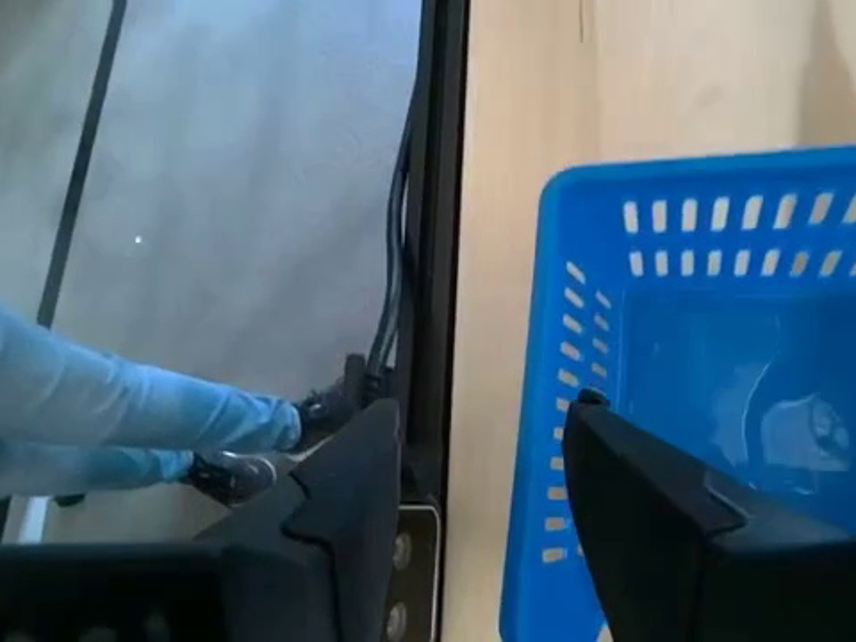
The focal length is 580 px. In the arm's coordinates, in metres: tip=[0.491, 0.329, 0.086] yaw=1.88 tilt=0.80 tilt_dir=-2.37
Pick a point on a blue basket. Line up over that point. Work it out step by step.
Blue basket: pixel (764, 295)
Going straight down, the gripper lands at: (523, 436)
Offset right in the picture ~ 0.059 m
Offset up in the picture ~ 0.046 m
Picture right, in the arm's axes = (cos(yaw), sin(yaw)) = (cos(1.88), sin(1.88)) = (-0.304, 0.953)
Picture up, in the arm's axes = (-sin(yaw), cos(yaw)) = (-0.953, -0.304)
Move = offset right * picture right + offset up * picture up = 0.059 * (-0.304, 0.953) + 0.046 * (-0.953, -0.304) = (-0.062, 0.042) m
Goal = tip + move = (0.491, 0.329) + (-0.062, 0.042) = (0.429, 0.371) m
Length of the move = sqrt((-0.062)**2 + 0.042**2) = 0.075 m
Lined up before moving (within 0.02 m)? 0.075 >= 0.02, so no
